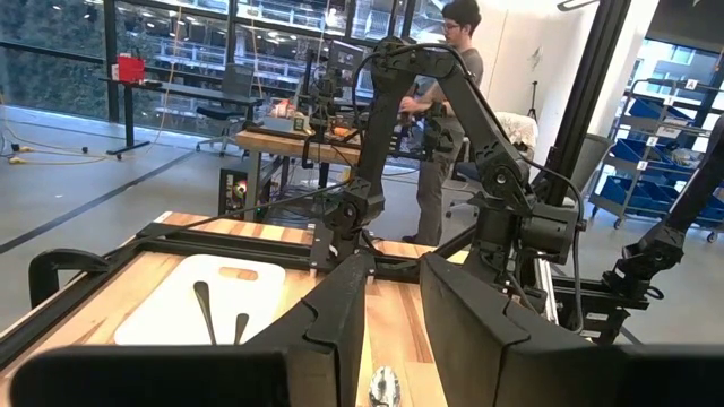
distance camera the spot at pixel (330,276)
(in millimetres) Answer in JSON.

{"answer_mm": 89}

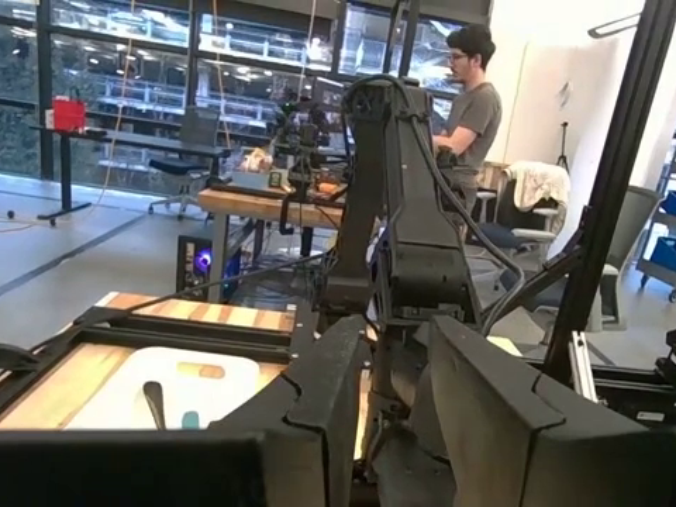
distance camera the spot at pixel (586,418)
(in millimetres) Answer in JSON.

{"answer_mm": 59}

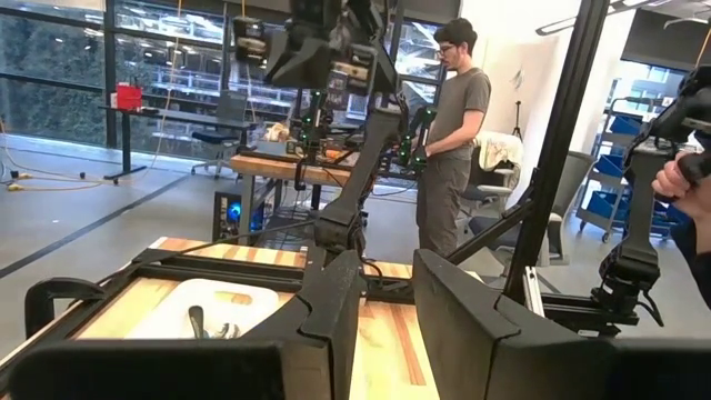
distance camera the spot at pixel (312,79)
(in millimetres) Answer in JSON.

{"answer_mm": 425}

